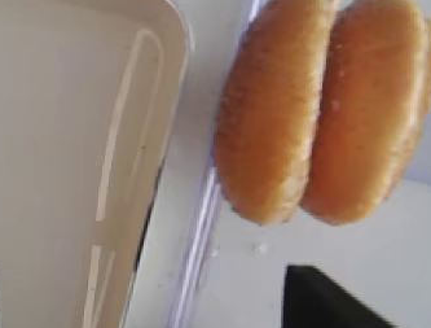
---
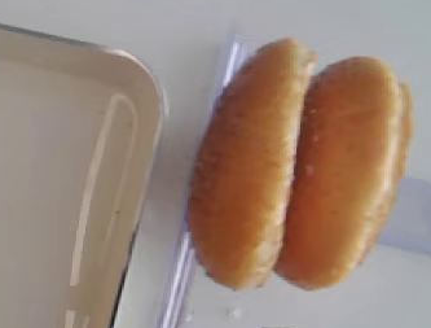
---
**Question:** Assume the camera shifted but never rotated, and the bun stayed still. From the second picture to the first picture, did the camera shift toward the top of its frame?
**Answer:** no

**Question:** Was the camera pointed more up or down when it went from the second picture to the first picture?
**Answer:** down

